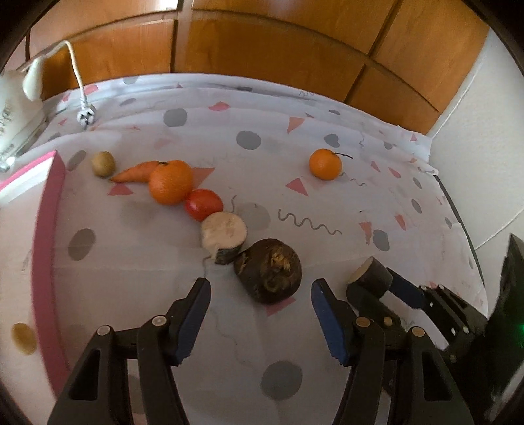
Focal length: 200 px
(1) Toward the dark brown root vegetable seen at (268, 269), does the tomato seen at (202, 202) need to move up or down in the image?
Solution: down
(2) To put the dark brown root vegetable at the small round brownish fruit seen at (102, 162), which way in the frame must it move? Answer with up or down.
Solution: up
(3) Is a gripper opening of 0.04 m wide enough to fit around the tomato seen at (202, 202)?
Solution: Yes
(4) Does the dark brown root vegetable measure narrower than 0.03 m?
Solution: No
